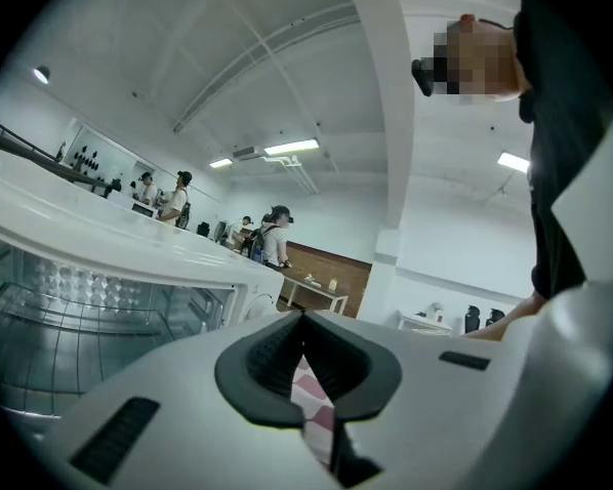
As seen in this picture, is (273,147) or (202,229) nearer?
(273,147)

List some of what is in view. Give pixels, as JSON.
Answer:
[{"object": "wire rack", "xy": [49, 325]}]

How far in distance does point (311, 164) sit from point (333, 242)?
6.353 feet

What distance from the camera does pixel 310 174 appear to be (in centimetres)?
376.3

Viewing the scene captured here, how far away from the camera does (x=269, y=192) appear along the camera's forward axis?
456.9 centimetres

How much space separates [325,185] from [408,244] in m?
2.39

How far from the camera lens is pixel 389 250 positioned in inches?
100.83

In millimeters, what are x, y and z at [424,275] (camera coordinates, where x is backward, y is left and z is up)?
(-2344, -2087, -548)

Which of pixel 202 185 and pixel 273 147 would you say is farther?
pixel 202 185

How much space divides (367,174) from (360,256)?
1767 millimetres

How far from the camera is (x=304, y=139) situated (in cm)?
225.6

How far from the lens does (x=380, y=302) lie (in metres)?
2.56

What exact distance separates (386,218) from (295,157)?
6.574ft

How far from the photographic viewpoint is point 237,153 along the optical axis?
3065mm

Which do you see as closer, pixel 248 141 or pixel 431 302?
pixel 431 302

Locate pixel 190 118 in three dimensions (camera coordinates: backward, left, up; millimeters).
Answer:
(-2616, 2941, 3201)

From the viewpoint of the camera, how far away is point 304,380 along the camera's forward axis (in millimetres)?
346

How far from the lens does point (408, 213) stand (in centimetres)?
265.7
